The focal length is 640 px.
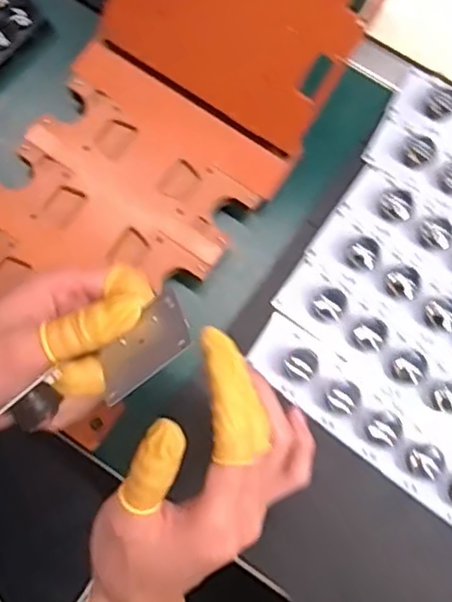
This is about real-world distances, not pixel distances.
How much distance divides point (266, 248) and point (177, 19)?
0.172 metres

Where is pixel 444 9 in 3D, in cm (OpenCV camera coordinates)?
(17.6, -23.5, 50.5)

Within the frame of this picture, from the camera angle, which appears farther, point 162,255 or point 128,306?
point 162,255

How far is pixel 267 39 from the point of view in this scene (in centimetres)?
39.5

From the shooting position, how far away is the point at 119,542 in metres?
0.316

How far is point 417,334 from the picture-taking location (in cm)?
46.6

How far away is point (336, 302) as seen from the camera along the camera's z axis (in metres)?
0.443

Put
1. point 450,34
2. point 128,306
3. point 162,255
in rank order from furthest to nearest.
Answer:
1. point 450,34
2. point 162,255
3. point 128,306

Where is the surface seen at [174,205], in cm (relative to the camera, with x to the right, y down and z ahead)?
(-3.6, -6.6, 43.5)

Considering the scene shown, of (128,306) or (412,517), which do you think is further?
(412,517)

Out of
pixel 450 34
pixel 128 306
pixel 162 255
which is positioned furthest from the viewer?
pixel 450 34

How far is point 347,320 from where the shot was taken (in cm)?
45.7

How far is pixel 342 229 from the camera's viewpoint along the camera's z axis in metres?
0.467

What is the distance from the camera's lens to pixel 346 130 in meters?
0.489

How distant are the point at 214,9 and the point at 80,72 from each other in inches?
4.19

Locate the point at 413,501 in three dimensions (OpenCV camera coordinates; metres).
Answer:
(0.123, 0.131, 0.454)

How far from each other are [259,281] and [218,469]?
186mm

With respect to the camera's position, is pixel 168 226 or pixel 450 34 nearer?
pixel 168 226

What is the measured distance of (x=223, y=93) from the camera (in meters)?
0.431

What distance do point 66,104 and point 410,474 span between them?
363 mm

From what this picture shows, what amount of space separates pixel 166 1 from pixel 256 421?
0.905 ft

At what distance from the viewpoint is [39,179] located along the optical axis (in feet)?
1.413

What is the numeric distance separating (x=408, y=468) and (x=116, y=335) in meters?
0.252
